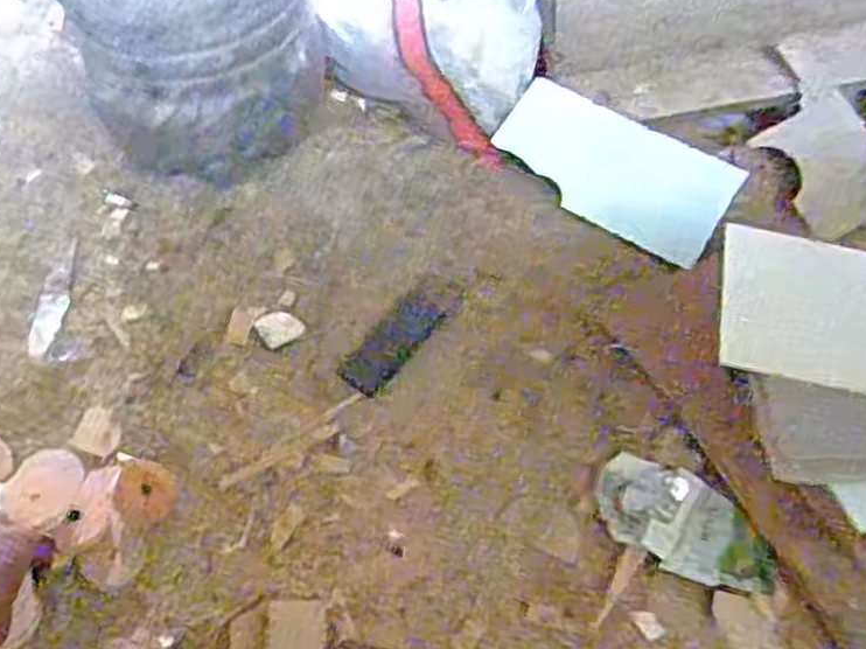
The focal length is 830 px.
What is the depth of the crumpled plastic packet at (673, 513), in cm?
65.0
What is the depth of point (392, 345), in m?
0.766
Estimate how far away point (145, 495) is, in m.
0.667
